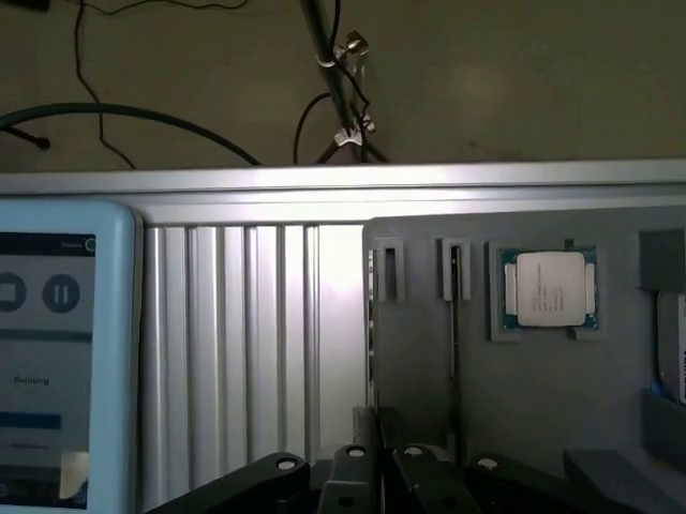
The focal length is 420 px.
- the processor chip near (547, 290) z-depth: 236 mm
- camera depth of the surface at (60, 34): 1189 mm
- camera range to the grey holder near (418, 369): 254 mm
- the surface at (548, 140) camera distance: 1074 mm
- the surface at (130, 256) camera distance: 252 mm
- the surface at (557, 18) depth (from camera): 1081 mm
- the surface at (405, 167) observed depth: 265 mm
